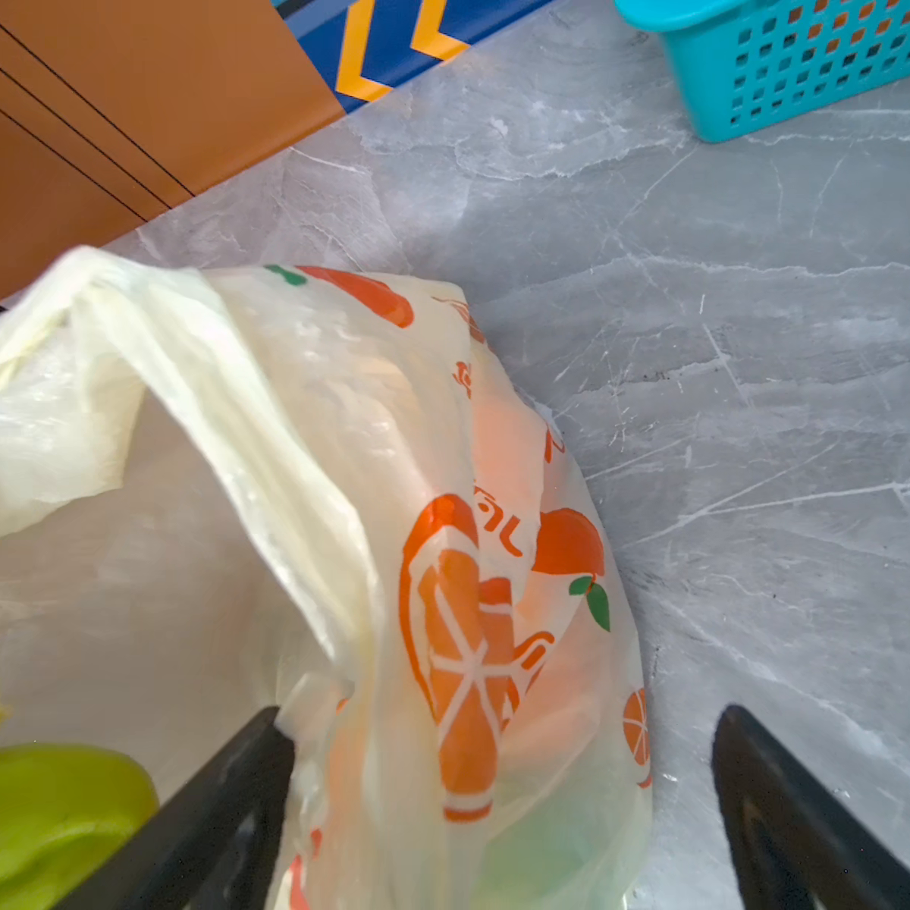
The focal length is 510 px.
Measured sideways from the fingers, the position of the green fruit is 0.124m to the left.
From the end effector fingertips to the teal basket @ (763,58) it is 0.306m.
To aim directly at the green fruit, the end effector must shift, in its own camera frame, down.
Projected onto the approach axis, the distance from the fingertips to the green fruit comes to 0.017m.
